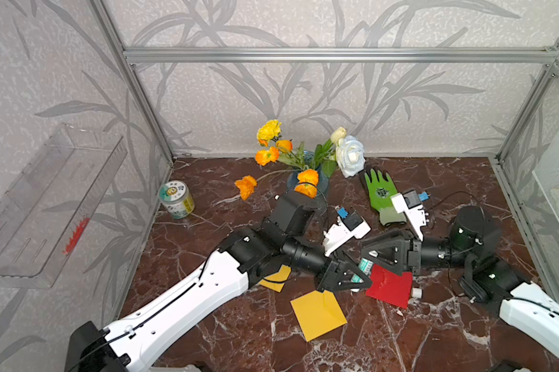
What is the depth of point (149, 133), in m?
1.140
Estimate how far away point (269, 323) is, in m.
0.870
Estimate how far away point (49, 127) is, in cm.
73.3
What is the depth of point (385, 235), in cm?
66.9
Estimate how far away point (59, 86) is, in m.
0.762
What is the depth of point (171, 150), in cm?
123.2
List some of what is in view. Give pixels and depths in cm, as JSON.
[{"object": "small tin can", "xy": [175, 195], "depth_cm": 101.6}]
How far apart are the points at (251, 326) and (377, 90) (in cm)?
76.4
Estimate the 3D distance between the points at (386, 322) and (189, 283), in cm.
56.1
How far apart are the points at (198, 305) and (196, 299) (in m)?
0.009
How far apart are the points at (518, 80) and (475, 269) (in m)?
0.740
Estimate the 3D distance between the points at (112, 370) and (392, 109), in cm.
99.1
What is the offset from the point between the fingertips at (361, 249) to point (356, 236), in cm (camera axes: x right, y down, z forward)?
-1.3, -2.9, -3.7
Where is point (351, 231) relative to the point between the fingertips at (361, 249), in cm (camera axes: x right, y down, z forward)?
-2.1, -3.8, -4.3
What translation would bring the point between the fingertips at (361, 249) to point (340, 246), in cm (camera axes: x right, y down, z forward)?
-4.2, -1.4, -4.6
